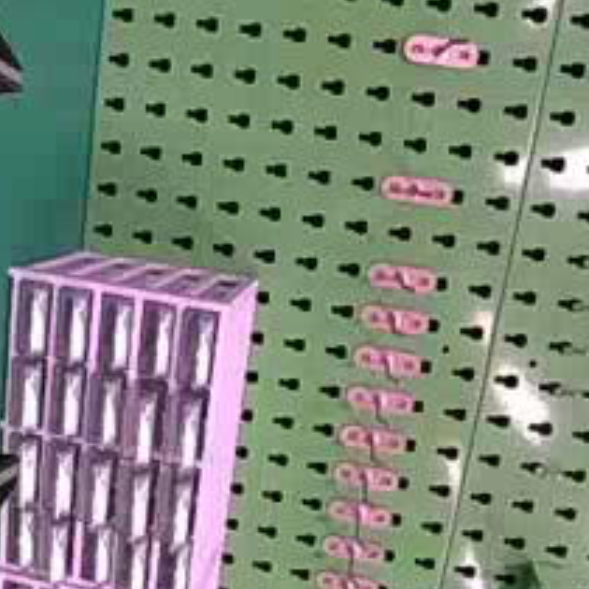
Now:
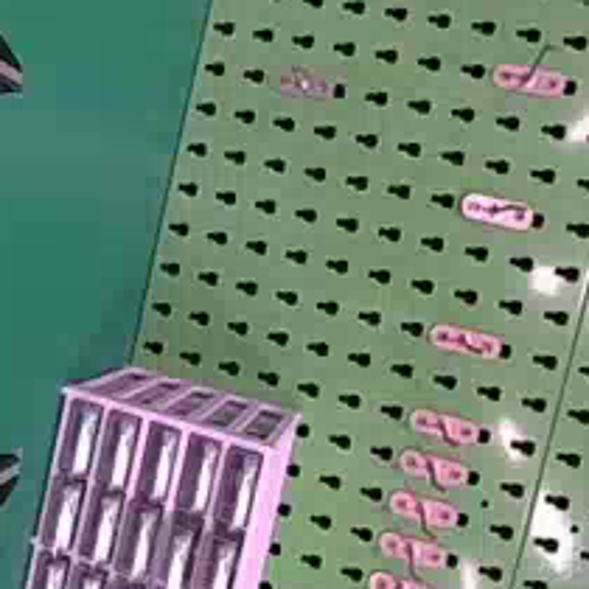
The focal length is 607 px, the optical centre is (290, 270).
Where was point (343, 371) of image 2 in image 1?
[298, 234]
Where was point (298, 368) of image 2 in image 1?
[253, 236]
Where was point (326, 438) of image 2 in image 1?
[287, 303]
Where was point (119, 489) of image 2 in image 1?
[79, 363]
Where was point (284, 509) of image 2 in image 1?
[252, 376]
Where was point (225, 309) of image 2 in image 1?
[172, 183]
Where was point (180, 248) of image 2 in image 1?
[119, 124]
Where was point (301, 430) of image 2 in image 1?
[261, 297]
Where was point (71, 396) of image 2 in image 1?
[18, 277]
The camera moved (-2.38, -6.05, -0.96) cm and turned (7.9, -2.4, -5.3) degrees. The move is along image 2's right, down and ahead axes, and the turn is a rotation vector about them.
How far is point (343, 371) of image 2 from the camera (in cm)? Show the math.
Match in image 1: (298, 234)
Lens distortion: small
With the camera's turn undone = (298, 234) rotated by (-7.9, 2.4, 5.3) degrees = (323, 320)
Disparity in y = 320 - 371 = -51 px
Pixels from centre = 320 - 270 = 50 px
Depth = (focal length · move down - pixels from centre · move ahead) / disparity = (607 · (-6.05) - 50 · (-0.96)) / (-51) = (-3672.35 - (-48)) / (-51) = -3624.35 / (-51) = 71.1 cm
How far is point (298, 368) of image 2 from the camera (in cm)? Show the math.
Match in image 1: (253, 236)
Lens distortion: small
With the camera's turn undone = (253, 236) rotated by (-7.9, 2.4, 5.3) degrees = (278, 318)
Disparity in y = 318 - 368 = -50 px
Pixels from centre = 318 - 270 = 48 px
Depth = (focal length · move down - pixels from centre · move ahead) / disparity = (607 · (-6.05) - 48 · (-0.96)) / (-50) = (-3672.35 - (-46.08)) / (-50) = -3626.27 / (-50) = 72.5 cm
